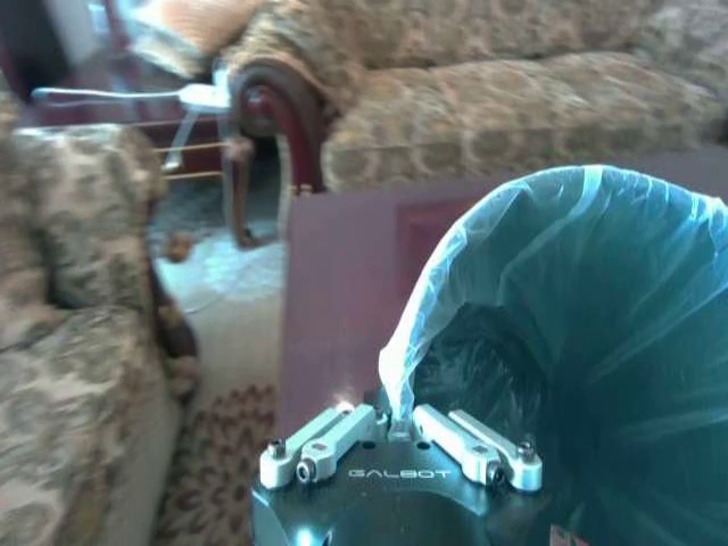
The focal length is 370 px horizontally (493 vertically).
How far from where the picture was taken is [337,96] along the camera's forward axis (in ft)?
4.771

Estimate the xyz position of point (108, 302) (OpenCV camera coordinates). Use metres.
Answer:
(-0.642, 0.046, 0.899)

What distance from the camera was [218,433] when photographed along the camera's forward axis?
3.965 ft

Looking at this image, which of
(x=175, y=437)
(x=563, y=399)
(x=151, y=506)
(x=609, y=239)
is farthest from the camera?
(x=175, y=437)

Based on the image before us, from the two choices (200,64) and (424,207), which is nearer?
(424,207)

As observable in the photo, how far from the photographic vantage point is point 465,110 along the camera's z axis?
4.912ft

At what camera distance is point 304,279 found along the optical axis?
0.841 metres

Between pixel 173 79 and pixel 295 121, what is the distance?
706mm

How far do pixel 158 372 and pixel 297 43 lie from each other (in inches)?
39.05

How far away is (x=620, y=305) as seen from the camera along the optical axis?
0.278m

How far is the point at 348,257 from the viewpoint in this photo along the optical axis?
888 millimetres

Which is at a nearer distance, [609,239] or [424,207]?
[609,239]

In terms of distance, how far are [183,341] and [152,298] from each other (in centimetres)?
23.2

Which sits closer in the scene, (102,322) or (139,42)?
(102,322)

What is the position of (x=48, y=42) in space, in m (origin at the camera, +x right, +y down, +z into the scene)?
(-1.605, -0.875, 1.829)

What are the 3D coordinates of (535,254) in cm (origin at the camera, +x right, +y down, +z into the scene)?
(12.1, -1.3, 27.1)

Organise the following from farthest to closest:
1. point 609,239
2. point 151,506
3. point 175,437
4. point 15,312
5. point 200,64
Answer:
point 200,64
point 175,437
point 151,506
point 15,312
point 609,239

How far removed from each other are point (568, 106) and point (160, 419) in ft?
5.427

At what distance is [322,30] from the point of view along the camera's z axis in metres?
1.429

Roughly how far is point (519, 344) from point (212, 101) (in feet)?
4.809

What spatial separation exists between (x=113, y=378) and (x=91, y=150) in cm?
42.7

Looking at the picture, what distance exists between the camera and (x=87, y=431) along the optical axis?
670 mm

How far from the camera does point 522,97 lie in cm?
152.9
